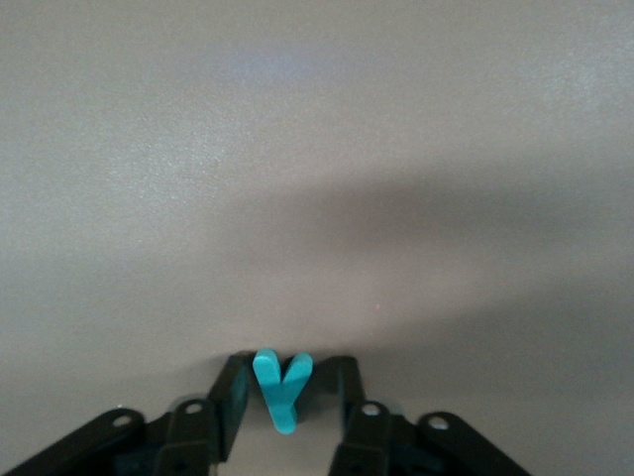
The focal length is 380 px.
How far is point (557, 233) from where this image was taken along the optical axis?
0.472 feet

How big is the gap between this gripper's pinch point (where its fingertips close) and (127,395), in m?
0.07

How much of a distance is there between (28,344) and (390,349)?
0.16 meters

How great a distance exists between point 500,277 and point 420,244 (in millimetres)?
34

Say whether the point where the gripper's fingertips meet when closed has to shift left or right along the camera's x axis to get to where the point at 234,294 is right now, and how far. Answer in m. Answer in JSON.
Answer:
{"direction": "left", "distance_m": 0.024}

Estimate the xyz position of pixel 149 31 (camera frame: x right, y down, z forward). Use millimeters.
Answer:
(-64, -78, 143)

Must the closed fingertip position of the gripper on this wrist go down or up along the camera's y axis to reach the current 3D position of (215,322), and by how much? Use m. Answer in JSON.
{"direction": "up", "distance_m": 0.025}

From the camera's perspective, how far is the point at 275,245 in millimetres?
152

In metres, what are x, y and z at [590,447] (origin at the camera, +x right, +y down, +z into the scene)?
(0.111, 0.085, 0.156)

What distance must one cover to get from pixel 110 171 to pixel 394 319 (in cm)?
12.8

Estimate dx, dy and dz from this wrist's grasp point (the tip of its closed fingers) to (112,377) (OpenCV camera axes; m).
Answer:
(-0.079, 0.000, 0.001)

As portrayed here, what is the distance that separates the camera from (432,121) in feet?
0.46

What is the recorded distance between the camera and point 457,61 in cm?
13.7

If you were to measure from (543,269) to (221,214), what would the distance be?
12.6 cm

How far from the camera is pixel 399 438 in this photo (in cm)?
10.9

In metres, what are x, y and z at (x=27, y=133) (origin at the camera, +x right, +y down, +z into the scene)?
(-0.117, -0.042, 0.152)

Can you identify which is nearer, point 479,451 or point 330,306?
point 479,451

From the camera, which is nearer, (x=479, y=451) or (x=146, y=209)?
(x=479, y=451)

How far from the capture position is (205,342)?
0.523ft

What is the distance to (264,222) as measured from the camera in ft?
0.49

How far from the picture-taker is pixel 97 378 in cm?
16.5

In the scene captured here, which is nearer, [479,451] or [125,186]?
[479,451]

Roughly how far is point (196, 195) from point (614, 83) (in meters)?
0.16

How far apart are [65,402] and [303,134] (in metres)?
0.16

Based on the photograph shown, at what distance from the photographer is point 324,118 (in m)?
0.14
